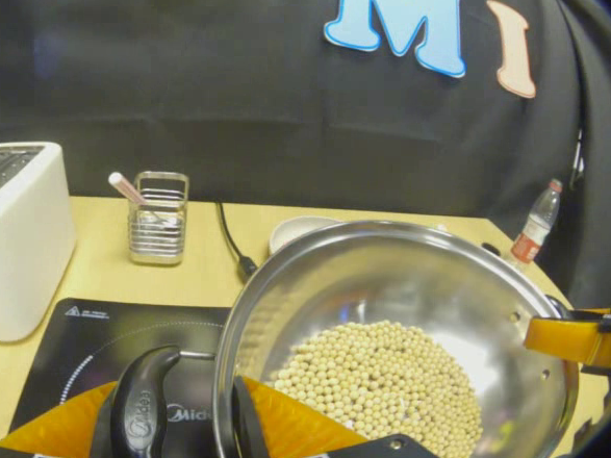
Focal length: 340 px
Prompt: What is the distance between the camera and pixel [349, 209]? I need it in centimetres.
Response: 71.4 cm

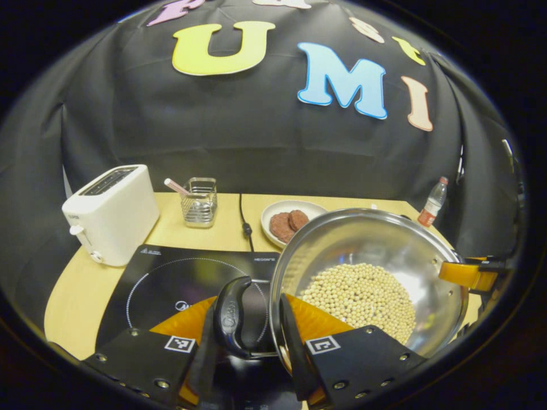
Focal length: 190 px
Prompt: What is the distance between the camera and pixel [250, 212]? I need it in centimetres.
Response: 52.4 cm

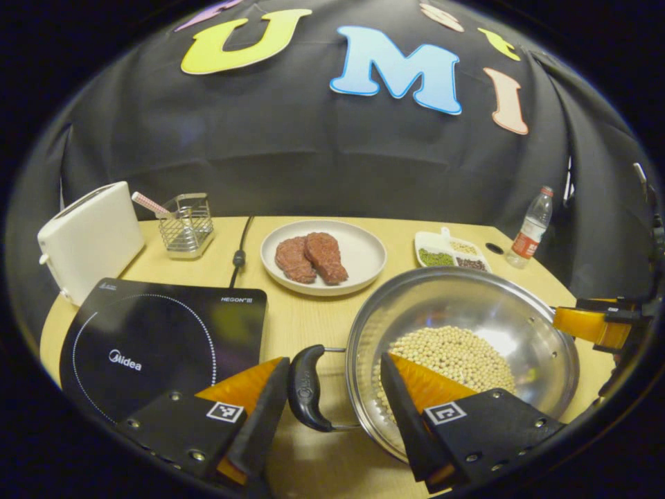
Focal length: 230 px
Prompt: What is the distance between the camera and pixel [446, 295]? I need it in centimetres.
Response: 24.4 cm

